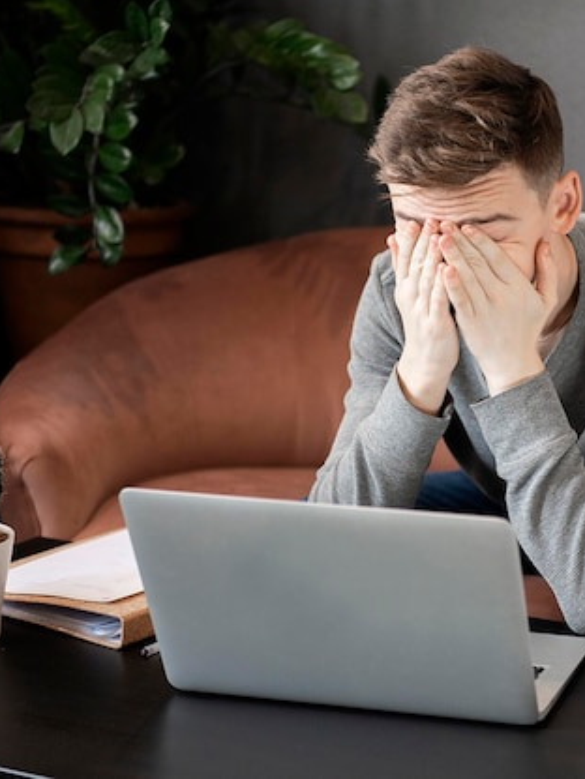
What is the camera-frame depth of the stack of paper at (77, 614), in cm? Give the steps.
Edge pixels: (2, 610), (149, 610)
Actual size across the line of sight: about 13.7 cm
Apparent size = 149 - 2 = 147 px
Focal length: about 1660 px
Distance = focal length * actual size / apparent size = 1660 * 13.7 / 147 = 154.7 cm
